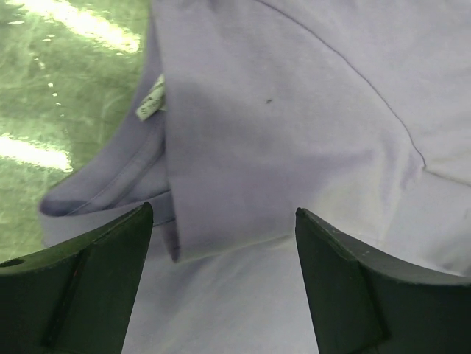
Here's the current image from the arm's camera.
Input: To move the cloth near (326,107) farther from the middle of the picture, which way would it have to go, right or left?
Output: Right
Input: Which way, right or left, is the correct direction to pan the camera to centre the cloth near (326,107)?
Output: Right
